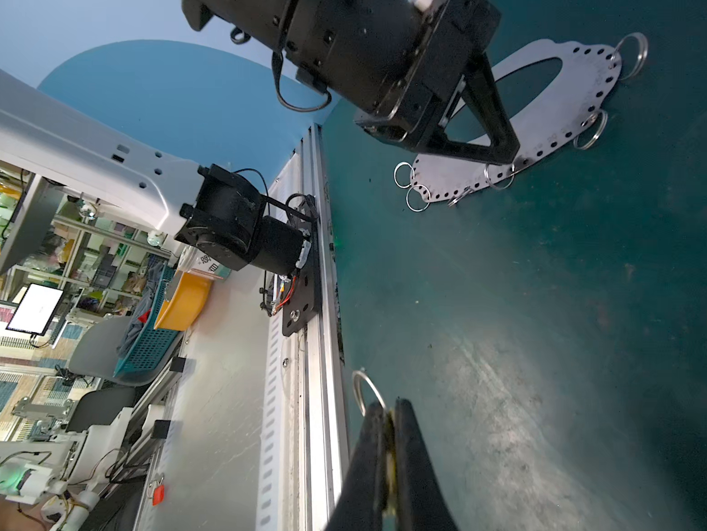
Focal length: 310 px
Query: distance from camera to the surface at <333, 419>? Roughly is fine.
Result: Close to 28 cm.
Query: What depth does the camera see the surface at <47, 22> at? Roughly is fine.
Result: The camera is 48 cm from the surface at <47, 22>.
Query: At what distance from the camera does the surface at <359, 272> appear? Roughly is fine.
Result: The camera is 32 cm from the surface at <359, 272>.
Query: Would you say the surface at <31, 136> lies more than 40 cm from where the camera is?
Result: no
